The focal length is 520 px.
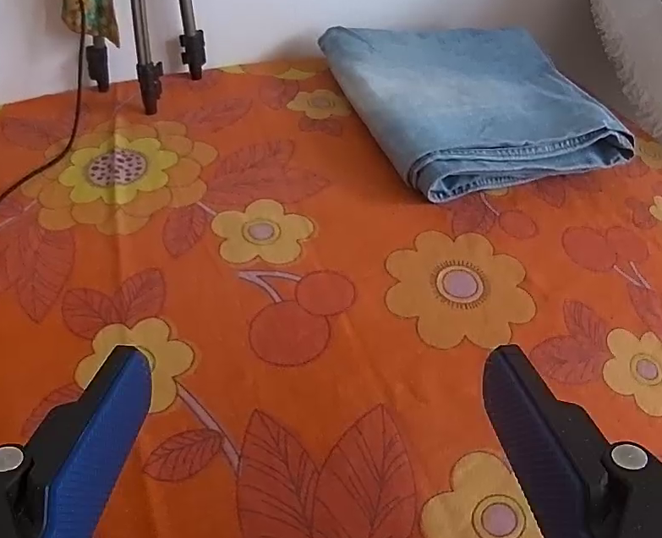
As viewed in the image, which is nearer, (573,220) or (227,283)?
(227,283)

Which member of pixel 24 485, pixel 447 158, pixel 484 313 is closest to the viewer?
pixel 24 485

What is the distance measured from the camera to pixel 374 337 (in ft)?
0.980

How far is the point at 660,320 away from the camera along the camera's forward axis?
31.3 cm

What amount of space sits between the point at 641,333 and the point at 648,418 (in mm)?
67

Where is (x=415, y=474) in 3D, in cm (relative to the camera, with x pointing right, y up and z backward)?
(4.1, -10.1, -24.0)

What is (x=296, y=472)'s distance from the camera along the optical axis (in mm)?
238

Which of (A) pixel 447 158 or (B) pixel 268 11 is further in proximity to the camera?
(B) pixel 268 11

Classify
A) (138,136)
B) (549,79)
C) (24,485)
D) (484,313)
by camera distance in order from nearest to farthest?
(24,485)
(484,313)
(138,136)
(549,79)

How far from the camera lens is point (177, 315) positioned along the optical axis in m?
0.298

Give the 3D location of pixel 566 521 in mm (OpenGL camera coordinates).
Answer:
(38, -42, -72)

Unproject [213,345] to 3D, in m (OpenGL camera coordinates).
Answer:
(-0.065, -0.044, -0.286)

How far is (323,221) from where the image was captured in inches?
14.46

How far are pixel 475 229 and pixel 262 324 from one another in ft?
0.565

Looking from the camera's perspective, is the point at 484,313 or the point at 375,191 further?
the point at 375,191

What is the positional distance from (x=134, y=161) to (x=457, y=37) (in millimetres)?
381

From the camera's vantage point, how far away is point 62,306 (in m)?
0.294

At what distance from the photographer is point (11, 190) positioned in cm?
36.3

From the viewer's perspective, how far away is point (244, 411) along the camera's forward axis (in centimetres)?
26.0

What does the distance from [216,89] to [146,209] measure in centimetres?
20.7

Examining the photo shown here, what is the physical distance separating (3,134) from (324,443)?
0.428 metres

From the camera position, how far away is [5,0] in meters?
0.407

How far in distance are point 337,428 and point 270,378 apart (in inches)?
1.79
